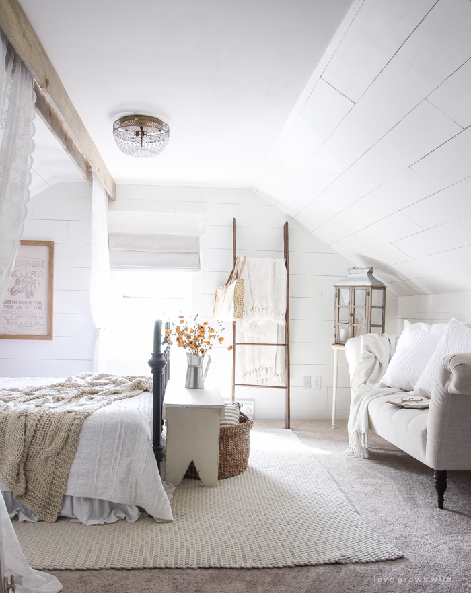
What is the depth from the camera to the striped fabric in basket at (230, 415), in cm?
297.7
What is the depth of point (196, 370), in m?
2.865
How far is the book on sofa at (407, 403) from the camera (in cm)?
269.9
